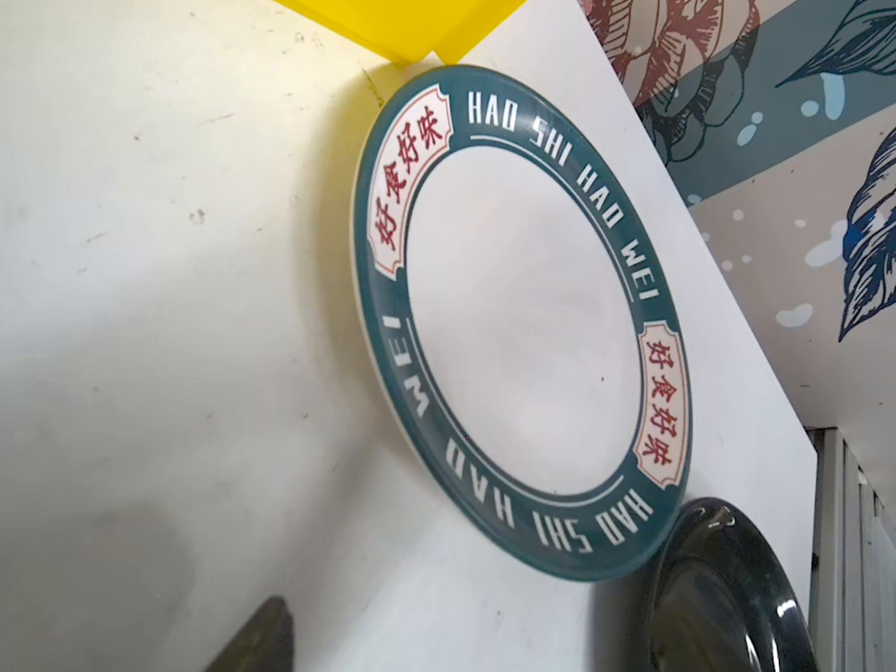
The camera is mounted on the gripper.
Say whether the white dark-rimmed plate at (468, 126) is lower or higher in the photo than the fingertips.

higher

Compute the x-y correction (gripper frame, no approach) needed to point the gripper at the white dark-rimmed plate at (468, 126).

1 millimetre to the left and 53 millimetres up

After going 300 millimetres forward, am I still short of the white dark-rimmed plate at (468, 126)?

no

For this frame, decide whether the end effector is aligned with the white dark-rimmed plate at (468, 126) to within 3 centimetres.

no

